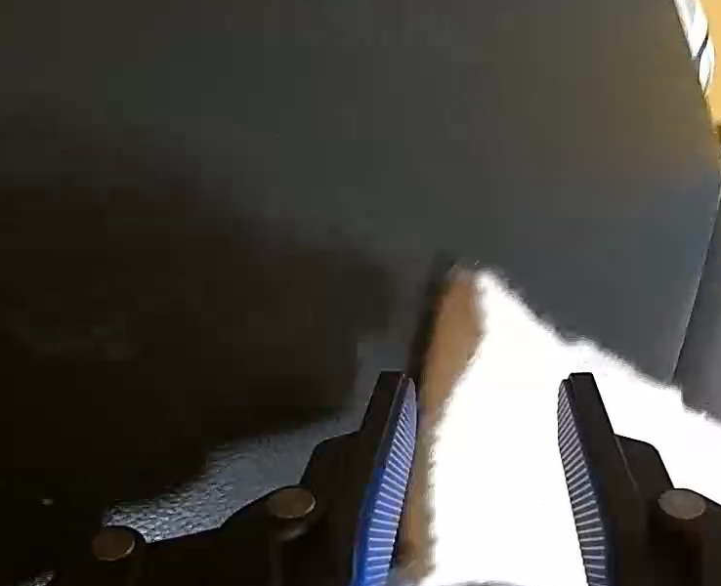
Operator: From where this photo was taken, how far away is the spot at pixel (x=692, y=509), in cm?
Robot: 7.0 cm
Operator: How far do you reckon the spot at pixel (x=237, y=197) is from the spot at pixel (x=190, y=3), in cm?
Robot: 4.4 cm
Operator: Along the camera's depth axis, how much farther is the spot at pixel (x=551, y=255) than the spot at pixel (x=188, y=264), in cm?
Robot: 9.8 cm
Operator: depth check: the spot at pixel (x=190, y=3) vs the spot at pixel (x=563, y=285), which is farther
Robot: the spot at pixel (x=563, y=285)
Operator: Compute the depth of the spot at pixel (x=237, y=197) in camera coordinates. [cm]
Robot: 12.7 cm
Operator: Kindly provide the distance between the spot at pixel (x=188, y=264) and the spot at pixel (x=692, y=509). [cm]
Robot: 10.1 cm
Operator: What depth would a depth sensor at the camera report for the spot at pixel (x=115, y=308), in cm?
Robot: 10.9 cm
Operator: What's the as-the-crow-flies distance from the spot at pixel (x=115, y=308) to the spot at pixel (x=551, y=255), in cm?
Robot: 16.2 cm
